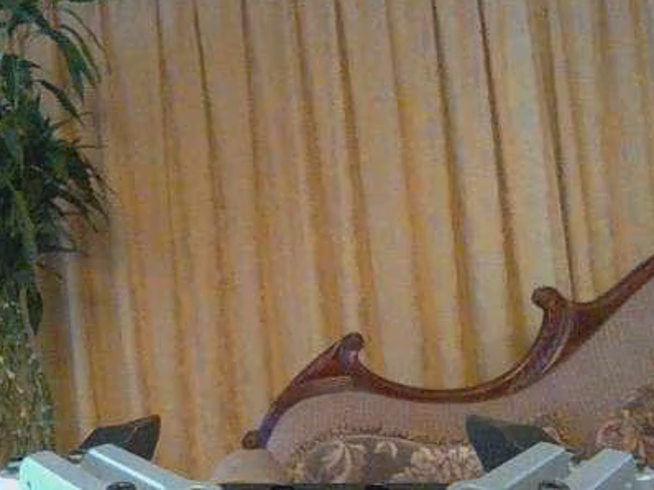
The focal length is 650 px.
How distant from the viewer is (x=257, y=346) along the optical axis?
243.3 cm

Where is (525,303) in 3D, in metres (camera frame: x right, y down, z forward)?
(0.696, 0.208, 2.329)

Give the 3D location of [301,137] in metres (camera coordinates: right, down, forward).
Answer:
(-0.097, -0.398, 2.431)

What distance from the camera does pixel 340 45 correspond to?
2447mm

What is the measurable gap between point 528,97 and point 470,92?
0.199 m

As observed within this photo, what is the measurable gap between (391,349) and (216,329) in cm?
66.7

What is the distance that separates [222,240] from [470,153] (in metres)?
0.963

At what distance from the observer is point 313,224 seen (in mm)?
2415

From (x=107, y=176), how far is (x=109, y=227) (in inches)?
7.63

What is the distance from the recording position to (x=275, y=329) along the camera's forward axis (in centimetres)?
242.9

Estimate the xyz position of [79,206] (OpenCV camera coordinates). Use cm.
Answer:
(-80.3, -12.6, 206.0)

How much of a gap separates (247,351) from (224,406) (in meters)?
0.237

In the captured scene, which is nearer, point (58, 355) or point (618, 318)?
point (618, 318)

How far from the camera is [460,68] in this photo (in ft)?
7.886

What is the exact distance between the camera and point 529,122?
7.757 feet

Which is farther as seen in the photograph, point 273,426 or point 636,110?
point 636,110

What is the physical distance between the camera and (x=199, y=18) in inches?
97.02

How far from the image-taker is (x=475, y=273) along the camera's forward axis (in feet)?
7.788

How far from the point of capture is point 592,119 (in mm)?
2412

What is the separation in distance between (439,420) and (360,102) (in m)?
1.207
